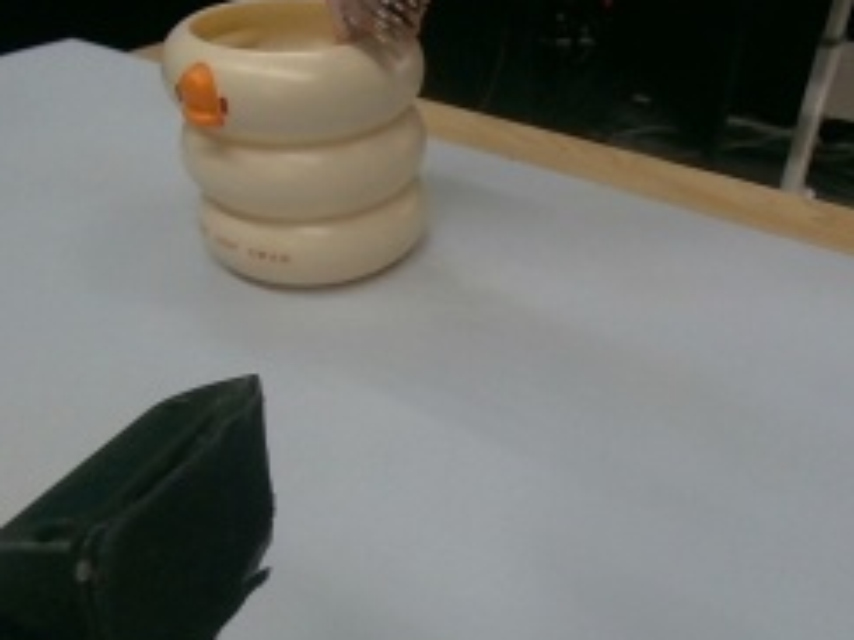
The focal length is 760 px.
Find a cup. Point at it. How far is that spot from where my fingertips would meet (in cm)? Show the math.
Where the fingertips would meet: pixel (573, 421), depth ≈ 11.2 cm
Cup: pixel (295, 99), depth ≈ 27.4 cm
Forward = object depth − fingertip depth = 27.4 − 11.2 = 16.2 cm
Right of the fingertips ≈ -8.7 cm
Down from the fingertips ≈ -10.7 cm
Total distance = √(forward² + right² + down²) = √(16.2² + (-8.7)² + (-10.7)²) = 21.3 cm
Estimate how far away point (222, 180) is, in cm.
29.8
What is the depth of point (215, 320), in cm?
31.2
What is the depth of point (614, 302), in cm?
33.1
